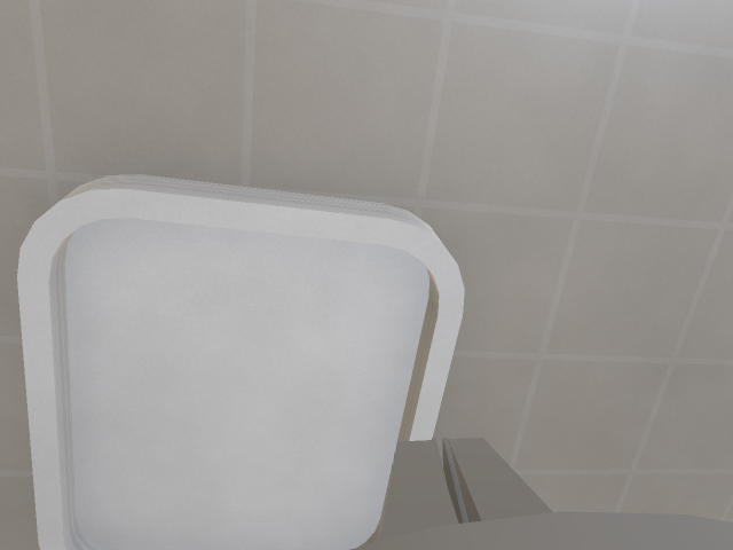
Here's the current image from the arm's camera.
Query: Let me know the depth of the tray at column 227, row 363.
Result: 0.162 metres
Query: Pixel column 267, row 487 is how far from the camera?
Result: 0.181 metres
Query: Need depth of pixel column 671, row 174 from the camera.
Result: 0.160 metres
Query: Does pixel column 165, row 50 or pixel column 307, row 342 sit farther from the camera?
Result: pixel column 307, row 342
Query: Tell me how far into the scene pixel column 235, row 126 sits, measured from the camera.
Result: 0.140 metres
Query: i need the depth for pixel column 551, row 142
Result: 0.152 metres
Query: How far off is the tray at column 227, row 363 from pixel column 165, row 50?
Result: 0.083 metres
